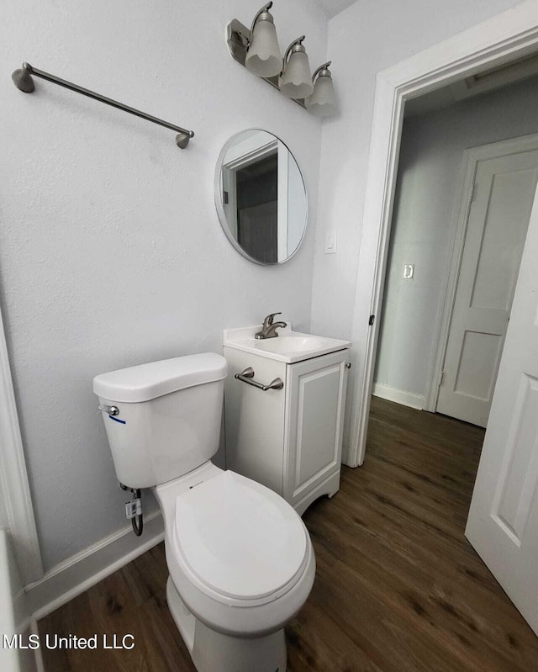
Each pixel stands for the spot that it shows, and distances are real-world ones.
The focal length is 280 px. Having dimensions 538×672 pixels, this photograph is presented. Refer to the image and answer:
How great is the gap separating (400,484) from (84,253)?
5.79 feet

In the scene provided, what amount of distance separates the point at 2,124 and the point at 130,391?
738 millimetres

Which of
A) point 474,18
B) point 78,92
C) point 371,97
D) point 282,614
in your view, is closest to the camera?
point 282,614

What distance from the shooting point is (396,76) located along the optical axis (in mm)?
1225

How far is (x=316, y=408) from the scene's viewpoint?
1189mm

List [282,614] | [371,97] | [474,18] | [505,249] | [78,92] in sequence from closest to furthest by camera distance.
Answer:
[282,614] → [78,92] → [474,18] → [371,97] → [505,249]

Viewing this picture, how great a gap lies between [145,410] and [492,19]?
5.82 feet

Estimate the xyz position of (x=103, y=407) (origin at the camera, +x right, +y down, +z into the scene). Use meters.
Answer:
(-0.48, 0.21, 0.82)

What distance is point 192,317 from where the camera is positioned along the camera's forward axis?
115 cm

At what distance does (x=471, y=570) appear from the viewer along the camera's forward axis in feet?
3.55

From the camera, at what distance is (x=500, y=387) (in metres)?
1.04

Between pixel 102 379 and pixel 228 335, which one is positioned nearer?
pixel 102 379

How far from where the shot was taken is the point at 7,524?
0.82 meters

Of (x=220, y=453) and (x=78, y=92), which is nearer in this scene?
(x=78, y=92)

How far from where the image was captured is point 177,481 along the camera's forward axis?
0.94 metres

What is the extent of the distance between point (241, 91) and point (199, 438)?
54.5 inches

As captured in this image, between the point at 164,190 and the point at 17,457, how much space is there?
0.94m

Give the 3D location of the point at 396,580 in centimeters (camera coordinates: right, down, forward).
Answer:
(46, 89, 104)

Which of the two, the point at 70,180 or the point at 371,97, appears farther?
the point at 371,97

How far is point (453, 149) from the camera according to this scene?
2041 mm

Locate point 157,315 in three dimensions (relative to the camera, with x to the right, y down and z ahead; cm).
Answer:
(-41, -7, 105)

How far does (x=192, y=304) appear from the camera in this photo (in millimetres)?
1146

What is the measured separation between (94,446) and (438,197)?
2.62 meters
